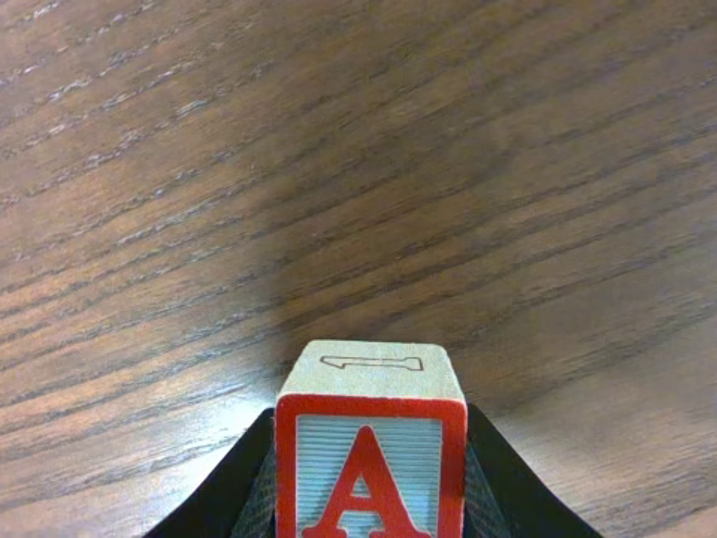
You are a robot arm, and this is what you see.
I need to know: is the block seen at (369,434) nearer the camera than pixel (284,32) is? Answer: yes
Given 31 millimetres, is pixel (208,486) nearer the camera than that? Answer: no
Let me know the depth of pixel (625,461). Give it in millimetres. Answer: 102 millimetres
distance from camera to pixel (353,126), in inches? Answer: 4 inches
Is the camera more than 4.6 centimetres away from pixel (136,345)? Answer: yes
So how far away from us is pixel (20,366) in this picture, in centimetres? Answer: 11 centimetres
